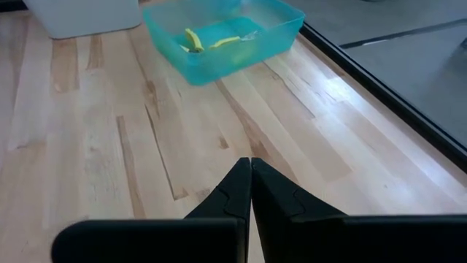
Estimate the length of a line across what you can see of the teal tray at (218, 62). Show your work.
Physical size ≈ 26.4 cm
Edges: (153, 42), (292, 42)
Size in the image = 292 - 153 = 139 px
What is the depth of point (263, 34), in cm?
40.3
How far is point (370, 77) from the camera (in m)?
0.411
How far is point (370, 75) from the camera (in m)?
0.418
